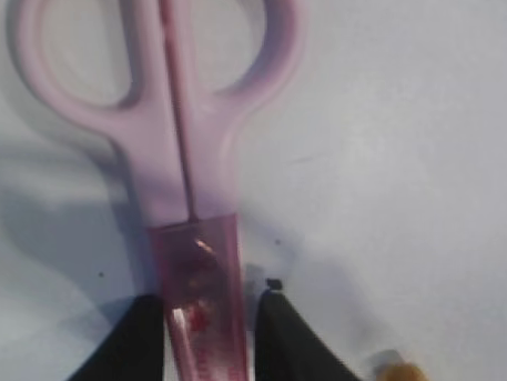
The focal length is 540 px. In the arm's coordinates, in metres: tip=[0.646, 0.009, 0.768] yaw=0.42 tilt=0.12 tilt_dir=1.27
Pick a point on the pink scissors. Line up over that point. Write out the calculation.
Pink scissors: at (175, 162)
Spot straight below the gripper: (209, 332)
Gap right in the image ≈ -0.008 m
Gap up in the image ≈ 0.039 m
Image right, in the arm's axes = (cos(yaw), sin(yaw)) = (cos(0.42), sin(0.42)) = (0.913, 0.408)
Image up, in the arm's axes = (-sin(yaw), cos(yaw)) = (-0.408, 0.913)
Move = gap right × image right + gap up × image up = -0.008 × (0.913, 0.408) + 0.039 × (-0.408, 0.913) = (-0.023, 0.032) m
New position = tip + move = (0.646, 0.009) + (-0.023, 0.032) = (0.623, 0.041) m
Length of the move = √((-0.023)² + 0.032²) = 0.039 m
Lined up before moving (within 0.02 m)? 0.039 ≥ 0.02, so no
